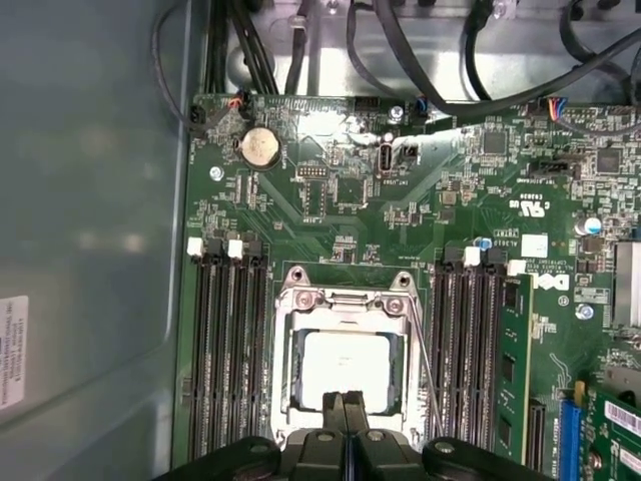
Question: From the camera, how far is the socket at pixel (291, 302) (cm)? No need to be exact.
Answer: It's roughly 21 cm from the lens.

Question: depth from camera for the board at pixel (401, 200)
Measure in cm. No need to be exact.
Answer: Around 21 cm.

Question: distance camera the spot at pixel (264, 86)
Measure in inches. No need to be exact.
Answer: Around 9 in.

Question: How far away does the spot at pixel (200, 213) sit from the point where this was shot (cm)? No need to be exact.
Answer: Approximately 22 cm.

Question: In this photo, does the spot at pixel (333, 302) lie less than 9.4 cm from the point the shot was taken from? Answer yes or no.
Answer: No

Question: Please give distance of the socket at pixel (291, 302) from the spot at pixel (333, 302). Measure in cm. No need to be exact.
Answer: It comes to 2 cm.

